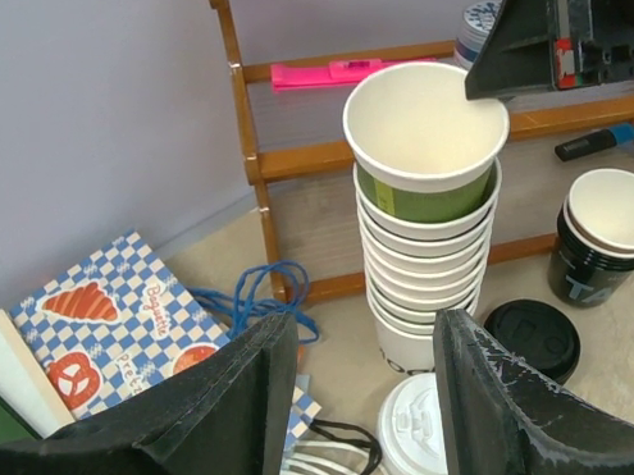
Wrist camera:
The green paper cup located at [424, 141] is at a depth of 32.6 centimeters.
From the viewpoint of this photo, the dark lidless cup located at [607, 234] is 42.4 centimeters away.
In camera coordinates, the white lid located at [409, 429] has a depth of 42.3 centimeters.
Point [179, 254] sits 60.6 centimeters from the camera.
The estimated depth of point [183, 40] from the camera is 49.8 centimeters.
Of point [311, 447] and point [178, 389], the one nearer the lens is point [178, 389].
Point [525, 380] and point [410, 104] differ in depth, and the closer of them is point [525, 380].
